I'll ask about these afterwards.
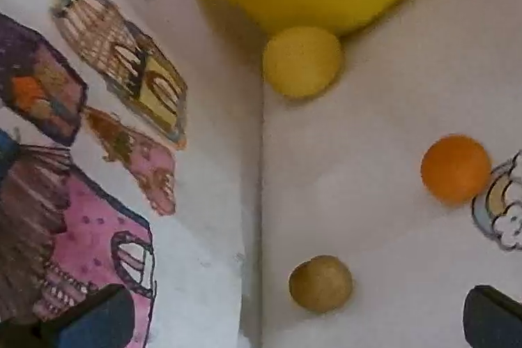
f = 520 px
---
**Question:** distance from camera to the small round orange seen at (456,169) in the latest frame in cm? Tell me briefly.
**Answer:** Around 22.8 cm.

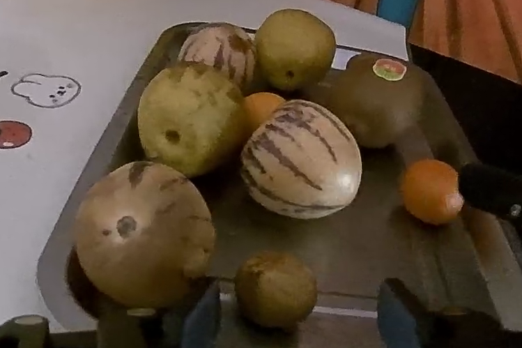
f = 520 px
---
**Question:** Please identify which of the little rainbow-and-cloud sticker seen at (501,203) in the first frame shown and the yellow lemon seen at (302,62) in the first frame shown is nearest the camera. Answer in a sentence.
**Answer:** The little rainbow-and-cloud sticker is nearer.

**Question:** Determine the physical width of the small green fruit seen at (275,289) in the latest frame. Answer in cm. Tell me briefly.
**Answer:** Somewhere near 2.9 cm.

